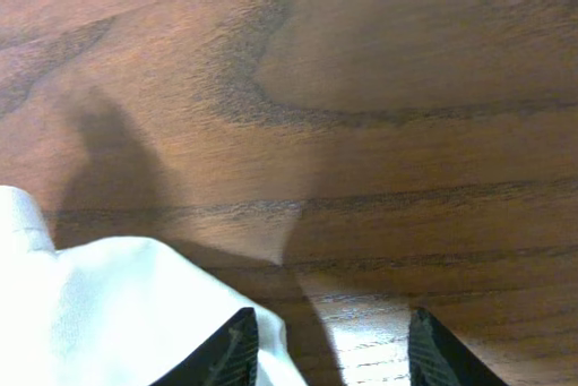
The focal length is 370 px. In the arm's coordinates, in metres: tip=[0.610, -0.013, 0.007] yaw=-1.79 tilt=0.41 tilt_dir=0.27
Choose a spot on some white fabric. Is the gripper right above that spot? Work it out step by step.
White fabric: pixel (96, 311)
Going straight down, the gripper lands at: (342, 317)
Offset right in the picture ~ -0.080 m
Offset up in the picture ~ -0.003 m
Picture right, in the arm's axes = (cos(yaw), sin(yaw)) = (cos(-1.79), sin(-1.79)) = (-0.217, -0.976)
Picture up, in the arm's axes = (-sin(yaw), cos(yaw)) = (0.976, -0.217)
Move = offset right * picture right + offset up * picture up = -0.080 * (-0.217, -0.976) + (-0.003) * (0.976, -0.217) = (0.014, 0.079) m
Target = tip + move = (0.610, -0.013) + (0.014, 0.079) = (0.624, 0.066) m
Length of the move = sqrt(0.014**2 + 0.079**2) = 0.080 m
Lined up (within 0.02 m)? 0.080 >= 0.02, so no
